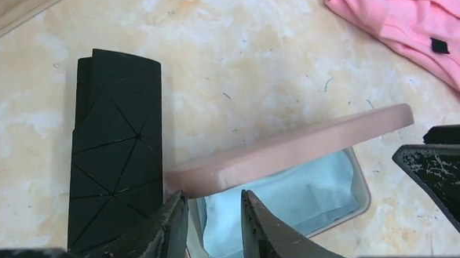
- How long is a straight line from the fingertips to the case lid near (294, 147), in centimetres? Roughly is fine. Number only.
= 5
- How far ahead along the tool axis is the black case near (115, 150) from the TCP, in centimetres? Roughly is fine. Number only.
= 4
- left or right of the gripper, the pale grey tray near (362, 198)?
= right
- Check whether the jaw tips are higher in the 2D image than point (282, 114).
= no
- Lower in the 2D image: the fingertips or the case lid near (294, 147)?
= the fingertips
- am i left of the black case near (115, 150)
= no
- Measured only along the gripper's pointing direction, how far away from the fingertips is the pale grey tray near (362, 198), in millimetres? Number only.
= 61
